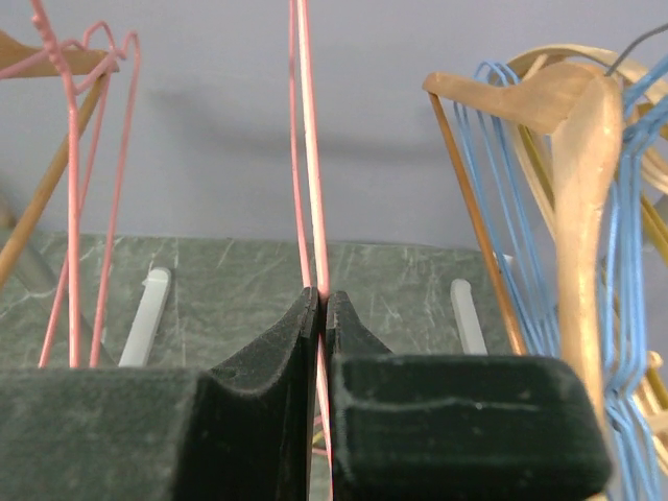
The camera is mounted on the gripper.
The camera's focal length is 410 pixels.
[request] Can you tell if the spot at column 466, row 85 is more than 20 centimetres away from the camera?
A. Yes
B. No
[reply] A. Yes
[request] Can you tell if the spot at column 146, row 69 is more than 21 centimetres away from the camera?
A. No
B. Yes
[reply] B. Yes
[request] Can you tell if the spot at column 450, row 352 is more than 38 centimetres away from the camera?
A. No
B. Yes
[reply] B. Yes
